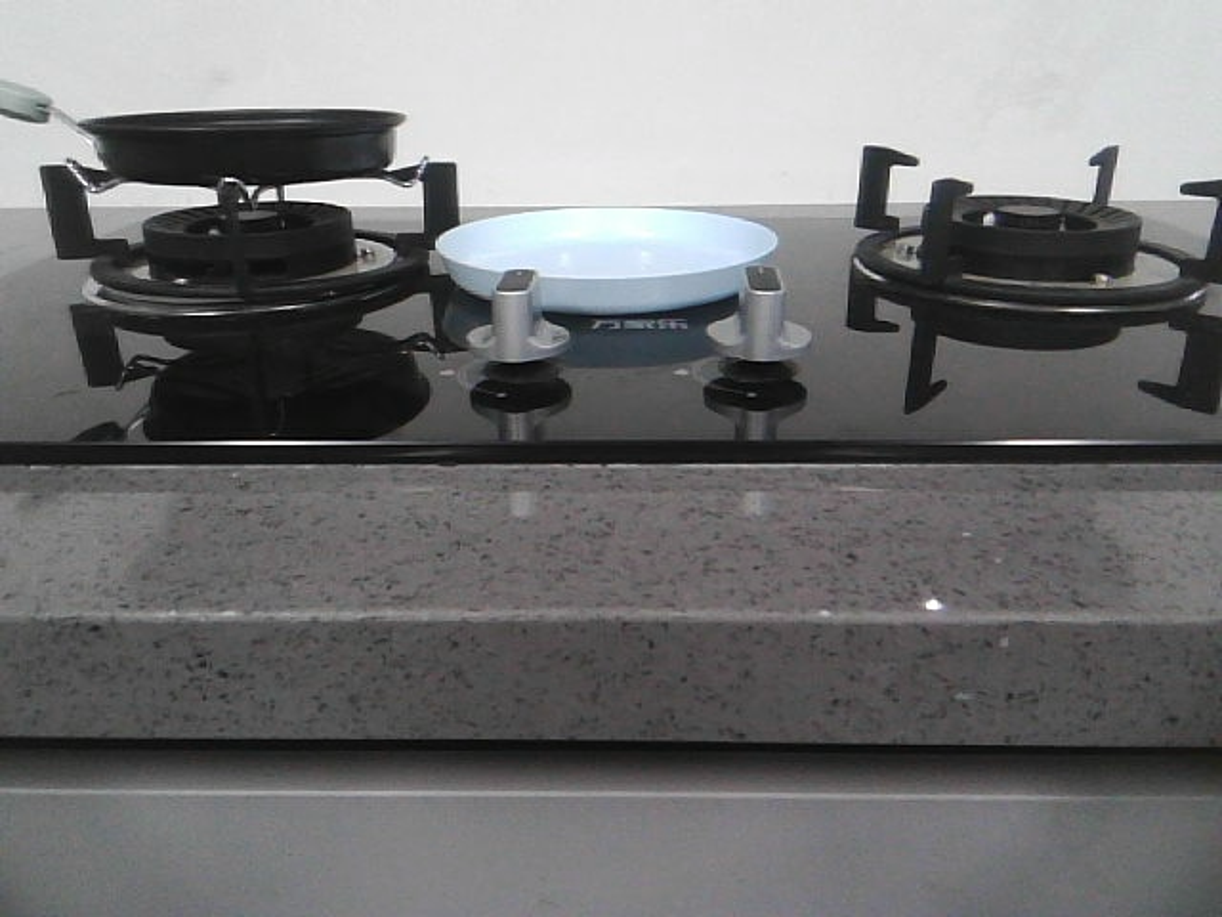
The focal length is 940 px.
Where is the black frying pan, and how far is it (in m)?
(203, 146), 0.442 m
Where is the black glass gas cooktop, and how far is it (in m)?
(770, 373), 0.362 m
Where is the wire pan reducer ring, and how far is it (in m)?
(105, 182), 0.504 m
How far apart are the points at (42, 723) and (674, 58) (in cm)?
66.2
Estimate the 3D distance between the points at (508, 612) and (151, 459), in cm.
15.7
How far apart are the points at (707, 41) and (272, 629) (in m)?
0.64
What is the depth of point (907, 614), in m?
0.23
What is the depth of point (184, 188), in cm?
79.9
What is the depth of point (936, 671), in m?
0.24
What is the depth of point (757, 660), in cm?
23.8
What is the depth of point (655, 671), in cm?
24.0
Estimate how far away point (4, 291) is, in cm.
83.1
